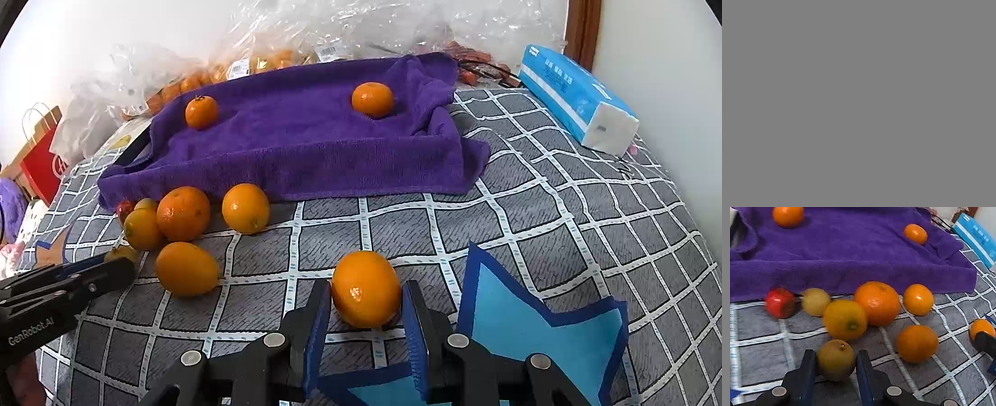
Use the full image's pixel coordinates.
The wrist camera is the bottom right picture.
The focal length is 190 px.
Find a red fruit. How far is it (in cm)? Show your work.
Pixel: (781, 303)
Endpoints: (778, 288), (786, 318)
Size in the image = sqrt((786 - 778)^2 + (318 - 288)^2) = 31 px
Physical size: about 2.5 cm
Depth = focal length * physical size / size in the image = 190 * 2.5 / 31 = 15.3 cm
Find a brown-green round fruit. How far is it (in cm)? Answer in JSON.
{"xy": [836, 366], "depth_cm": 10.8}
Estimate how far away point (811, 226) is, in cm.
25.3
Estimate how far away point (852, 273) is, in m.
0.161
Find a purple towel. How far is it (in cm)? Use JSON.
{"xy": [839, 253], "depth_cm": 21.9}
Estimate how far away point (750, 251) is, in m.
0.176
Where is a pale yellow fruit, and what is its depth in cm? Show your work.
Pixel: (816, 302)
Endpoints: (807, 313), (821, 289)
Size in the image = sqrt((821 - 807)^2 + (313 - 289)^2) = 28 px
Physical size: about 2.2 cm
Depth = focal length * physical size / size in the image = 190 * 2.2 / 28 = 14.9 cm
